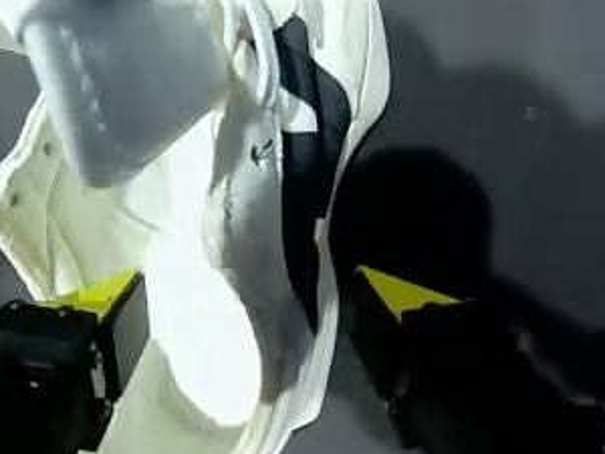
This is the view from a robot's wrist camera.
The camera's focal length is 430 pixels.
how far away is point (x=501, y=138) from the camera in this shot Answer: around 6.8 inches
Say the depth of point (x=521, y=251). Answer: around 7.0 inches
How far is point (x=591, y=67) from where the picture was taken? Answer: around 6.3 inches
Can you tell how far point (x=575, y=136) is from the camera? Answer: around 6.5 inches
